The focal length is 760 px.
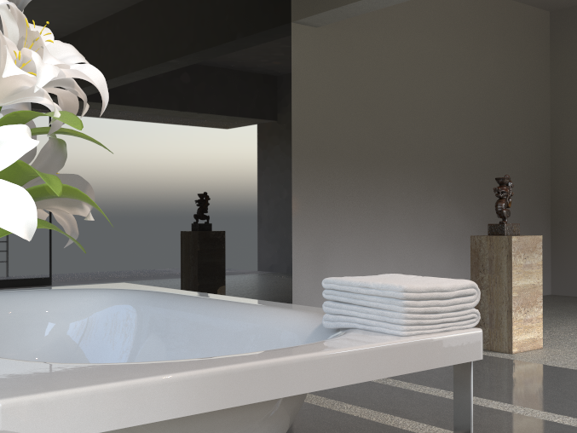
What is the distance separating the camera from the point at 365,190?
634cm

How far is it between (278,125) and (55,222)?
76.1 inches

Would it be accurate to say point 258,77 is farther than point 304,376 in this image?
Yes

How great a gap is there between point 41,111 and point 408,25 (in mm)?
3551

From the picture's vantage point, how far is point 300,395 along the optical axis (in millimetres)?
1974

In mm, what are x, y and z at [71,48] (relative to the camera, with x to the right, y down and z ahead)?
(-306, -237, 1046)

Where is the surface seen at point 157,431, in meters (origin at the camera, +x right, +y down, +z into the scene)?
(-0.29, 0.48, 1.68)

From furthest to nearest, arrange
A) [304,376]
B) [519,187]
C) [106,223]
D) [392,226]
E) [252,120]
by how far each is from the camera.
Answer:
[519,187] → [392,226] → [252,120] → [106,223] → [304,376]

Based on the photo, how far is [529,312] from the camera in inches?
185

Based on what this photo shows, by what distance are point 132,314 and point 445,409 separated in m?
1.37

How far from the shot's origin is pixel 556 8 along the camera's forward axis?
26.6 ft

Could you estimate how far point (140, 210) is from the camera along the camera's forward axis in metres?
4.92

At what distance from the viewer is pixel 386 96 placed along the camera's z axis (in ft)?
21.4

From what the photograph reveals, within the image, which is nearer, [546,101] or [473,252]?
[473,252]

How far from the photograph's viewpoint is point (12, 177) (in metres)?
0.97

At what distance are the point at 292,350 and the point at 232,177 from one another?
150 inches

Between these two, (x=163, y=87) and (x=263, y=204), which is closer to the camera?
(x=163, y=87)

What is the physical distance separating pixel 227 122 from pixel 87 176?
118cm

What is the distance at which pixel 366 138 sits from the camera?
6.36 meters

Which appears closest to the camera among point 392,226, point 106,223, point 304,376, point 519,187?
point 304,376

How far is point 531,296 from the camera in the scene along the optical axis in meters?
4.70

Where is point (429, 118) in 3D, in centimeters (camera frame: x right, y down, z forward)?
(126, -88, 690)

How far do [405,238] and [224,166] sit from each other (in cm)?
203
